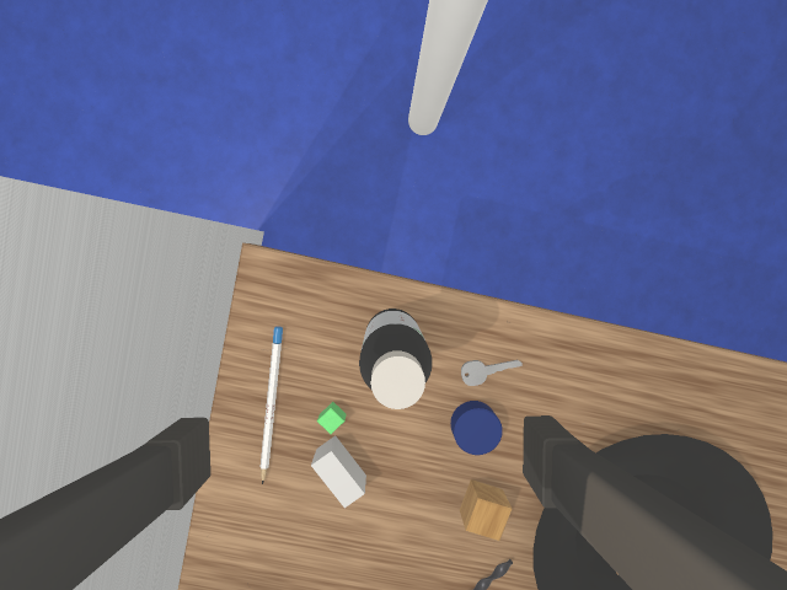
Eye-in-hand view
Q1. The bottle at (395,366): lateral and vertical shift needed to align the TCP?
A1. 10mm to the right, then 6mm up

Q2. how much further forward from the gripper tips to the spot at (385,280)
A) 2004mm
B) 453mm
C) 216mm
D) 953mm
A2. C)

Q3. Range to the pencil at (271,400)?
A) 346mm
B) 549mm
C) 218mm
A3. A)

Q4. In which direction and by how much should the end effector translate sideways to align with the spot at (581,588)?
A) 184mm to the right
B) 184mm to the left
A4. A)

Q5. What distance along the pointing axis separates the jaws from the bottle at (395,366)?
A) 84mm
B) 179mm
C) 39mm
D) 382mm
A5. A)

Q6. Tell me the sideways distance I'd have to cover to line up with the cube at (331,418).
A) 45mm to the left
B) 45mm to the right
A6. A)

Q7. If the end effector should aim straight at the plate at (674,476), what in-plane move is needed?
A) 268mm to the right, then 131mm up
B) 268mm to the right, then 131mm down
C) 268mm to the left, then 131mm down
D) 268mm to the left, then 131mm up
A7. B)

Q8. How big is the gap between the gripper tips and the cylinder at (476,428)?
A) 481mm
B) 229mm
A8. B)

